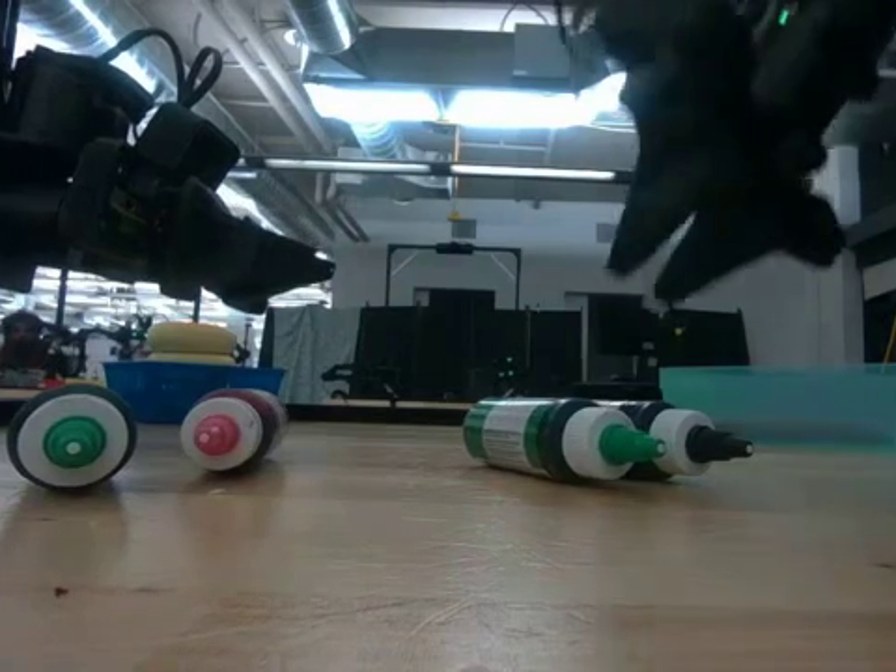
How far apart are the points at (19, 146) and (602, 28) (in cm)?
36.9
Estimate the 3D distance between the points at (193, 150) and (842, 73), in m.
0.358
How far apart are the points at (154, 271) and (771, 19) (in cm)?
35.7
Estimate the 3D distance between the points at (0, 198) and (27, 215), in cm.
2.2
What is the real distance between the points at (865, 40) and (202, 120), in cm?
35.7
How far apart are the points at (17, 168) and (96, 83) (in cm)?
7.3
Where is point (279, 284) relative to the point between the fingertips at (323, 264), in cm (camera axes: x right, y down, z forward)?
-3.3, 1.1, 1.5
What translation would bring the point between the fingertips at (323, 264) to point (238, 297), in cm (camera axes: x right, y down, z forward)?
-6.1, 1.9, 1.9
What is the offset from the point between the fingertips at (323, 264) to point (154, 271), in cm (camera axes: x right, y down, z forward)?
-9.7, 0.6, -1.3
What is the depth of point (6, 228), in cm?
36.5
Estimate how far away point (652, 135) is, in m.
0.278
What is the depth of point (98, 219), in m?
0.288
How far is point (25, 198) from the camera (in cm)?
36.5
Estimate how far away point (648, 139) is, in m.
0.280
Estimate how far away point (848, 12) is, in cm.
25.7
